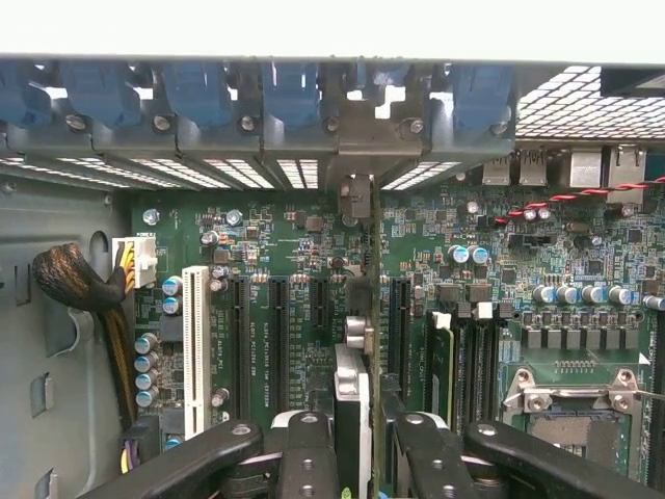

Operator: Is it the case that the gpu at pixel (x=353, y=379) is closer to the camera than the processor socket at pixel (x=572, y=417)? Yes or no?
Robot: Yes
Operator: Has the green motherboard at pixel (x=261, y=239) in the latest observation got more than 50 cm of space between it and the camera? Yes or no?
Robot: No
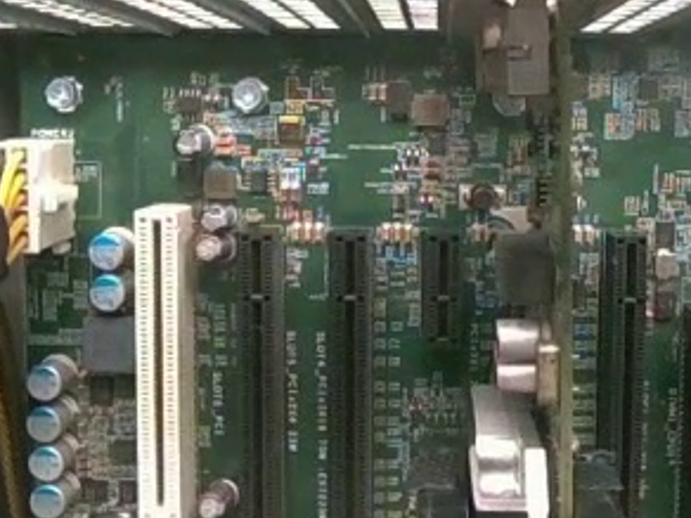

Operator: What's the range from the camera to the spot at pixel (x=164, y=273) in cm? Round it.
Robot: 21
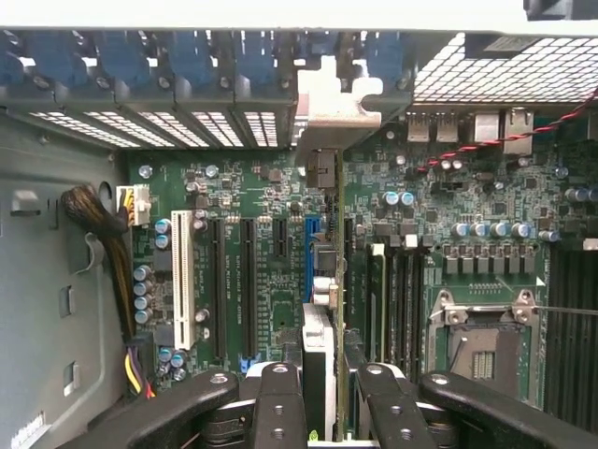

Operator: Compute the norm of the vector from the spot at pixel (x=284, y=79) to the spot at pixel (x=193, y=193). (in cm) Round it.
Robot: 12
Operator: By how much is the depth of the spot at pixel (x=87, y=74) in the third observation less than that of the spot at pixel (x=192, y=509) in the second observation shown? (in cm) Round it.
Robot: 10
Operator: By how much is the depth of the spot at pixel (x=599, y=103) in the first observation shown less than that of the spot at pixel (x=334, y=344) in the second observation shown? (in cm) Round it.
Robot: 9
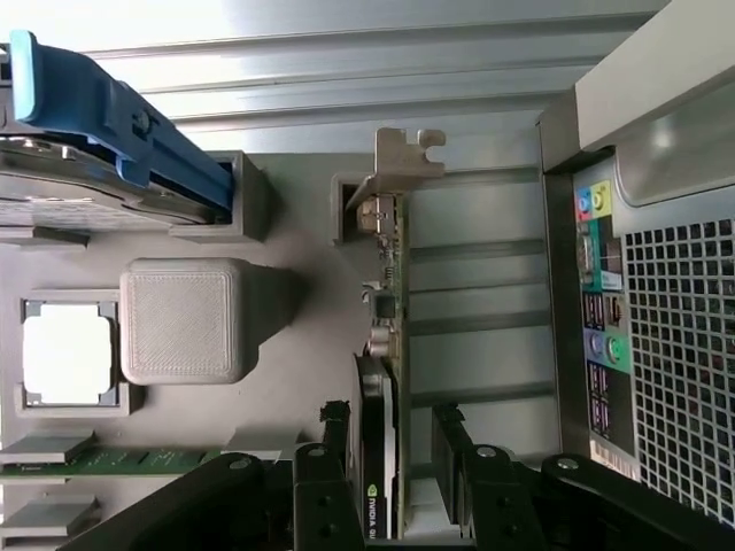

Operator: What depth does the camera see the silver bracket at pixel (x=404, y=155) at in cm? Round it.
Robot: 12
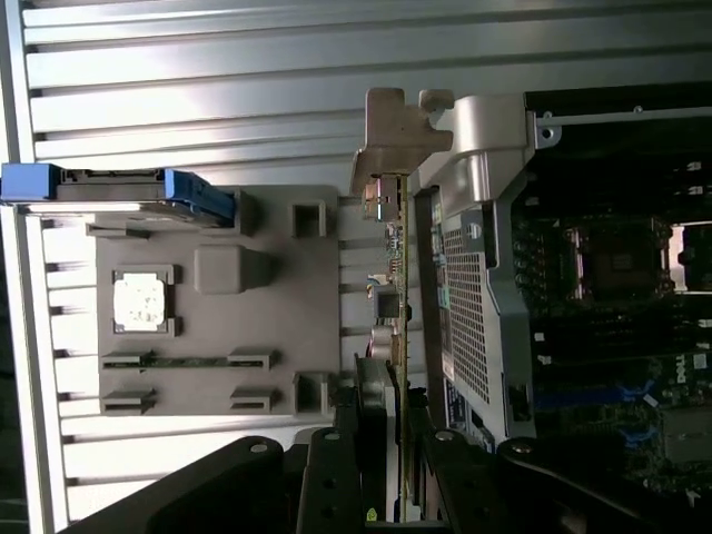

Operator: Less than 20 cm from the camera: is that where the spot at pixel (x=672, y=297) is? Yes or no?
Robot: No
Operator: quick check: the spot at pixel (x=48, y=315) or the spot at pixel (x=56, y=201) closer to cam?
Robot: spot at pixel (x=56, y=201)
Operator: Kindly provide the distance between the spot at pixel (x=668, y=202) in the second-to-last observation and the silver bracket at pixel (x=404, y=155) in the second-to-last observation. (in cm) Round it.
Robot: 11
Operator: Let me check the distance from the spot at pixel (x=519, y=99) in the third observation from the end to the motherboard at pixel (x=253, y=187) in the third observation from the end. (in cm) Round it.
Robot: 16
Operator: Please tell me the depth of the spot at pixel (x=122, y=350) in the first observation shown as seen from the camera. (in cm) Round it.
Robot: 20
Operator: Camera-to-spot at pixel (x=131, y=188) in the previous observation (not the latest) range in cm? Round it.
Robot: 13
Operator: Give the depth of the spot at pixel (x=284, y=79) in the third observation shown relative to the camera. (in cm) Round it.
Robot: 13
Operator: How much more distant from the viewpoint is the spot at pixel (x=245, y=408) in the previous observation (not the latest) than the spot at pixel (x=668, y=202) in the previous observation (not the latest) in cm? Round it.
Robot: 8
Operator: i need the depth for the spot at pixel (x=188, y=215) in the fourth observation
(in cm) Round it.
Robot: 18
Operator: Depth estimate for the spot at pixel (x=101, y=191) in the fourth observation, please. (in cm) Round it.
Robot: 12
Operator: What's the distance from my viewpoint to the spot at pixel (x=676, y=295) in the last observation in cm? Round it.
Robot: 38
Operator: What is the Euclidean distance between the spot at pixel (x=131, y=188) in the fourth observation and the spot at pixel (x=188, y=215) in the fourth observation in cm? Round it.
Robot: 5
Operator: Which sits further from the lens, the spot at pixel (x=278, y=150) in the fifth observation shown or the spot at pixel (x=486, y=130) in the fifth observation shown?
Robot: spot at pixel (x=278, y=150) in the fifth observation shown
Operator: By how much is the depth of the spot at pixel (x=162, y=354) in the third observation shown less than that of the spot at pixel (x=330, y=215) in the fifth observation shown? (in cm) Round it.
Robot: 17
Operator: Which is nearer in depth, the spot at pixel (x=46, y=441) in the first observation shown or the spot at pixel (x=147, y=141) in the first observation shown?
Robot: spot at pixel (x=147, y=141) in the first observation shown
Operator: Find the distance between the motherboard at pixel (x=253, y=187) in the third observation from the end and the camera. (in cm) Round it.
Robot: 23
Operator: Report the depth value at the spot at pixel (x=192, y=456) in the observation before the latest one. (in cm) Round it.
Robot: 23
